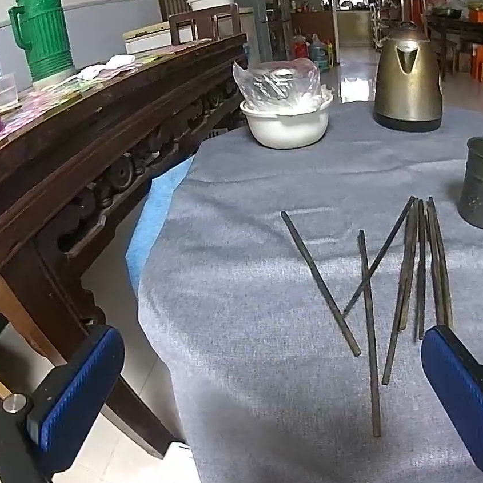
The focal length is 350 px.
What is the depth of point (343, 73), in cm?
384.9
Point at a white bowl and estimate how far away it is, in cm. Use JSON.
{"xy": [286, 121], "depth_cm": 61.7}
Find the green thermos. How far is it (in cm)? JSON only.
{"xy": [40, 24], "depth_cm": 62.7}
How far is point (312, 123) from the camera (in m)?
0.634
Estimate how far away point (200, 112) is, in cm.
79.5
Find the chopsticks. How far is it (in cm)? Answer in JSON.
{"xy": [407, 286], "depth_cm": 34.8}
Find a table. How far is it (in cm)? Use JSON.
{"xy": [151, 207], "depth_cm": 53.6}
